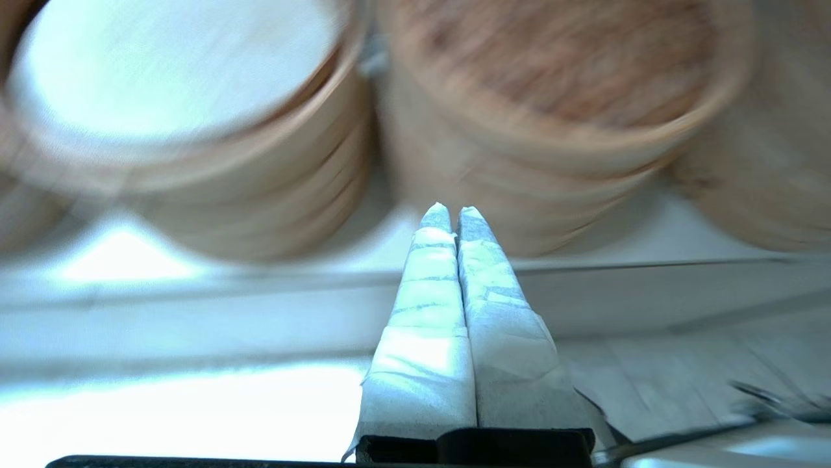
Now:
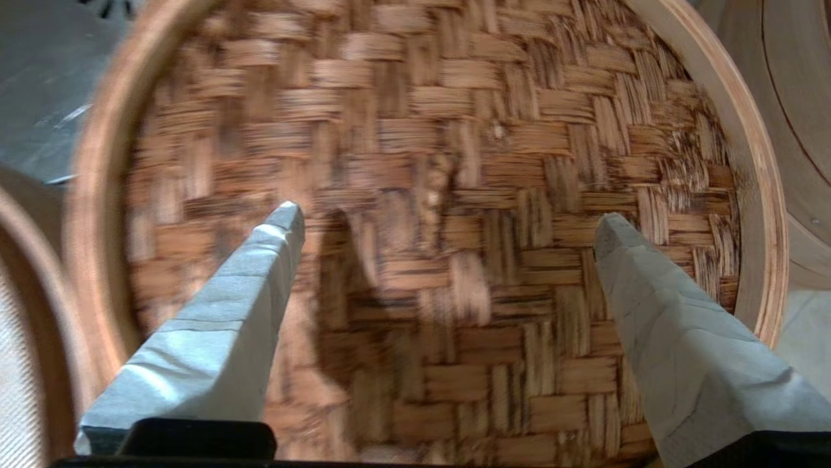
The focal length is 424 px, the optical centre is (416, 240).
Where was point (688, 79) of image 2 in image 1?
out of view
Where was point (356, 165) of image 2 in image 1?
out of view
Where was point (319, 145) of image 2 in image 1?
out of view
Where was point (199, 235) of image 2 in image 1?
out of view
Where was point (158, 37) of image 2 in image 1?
out of view
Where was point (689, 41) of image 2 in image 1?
out of view
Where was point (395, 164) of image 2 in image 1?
out of view
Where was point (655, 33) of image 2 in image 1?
out of view
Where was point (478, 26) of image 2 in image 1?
out of view
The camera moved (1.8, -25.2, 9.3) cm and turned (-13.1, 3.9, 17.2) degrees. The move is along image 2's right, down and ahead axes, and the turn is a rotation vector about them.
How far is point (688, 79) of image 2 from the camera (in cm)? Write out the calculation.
Match in image 1: out of view, so can't triangulate
Depth ~ 18.2 cm
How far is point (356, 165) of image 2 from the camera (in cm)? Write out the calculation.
Match in image 1: out of view, so can't triangulate
Depth ~ 15.7 cm
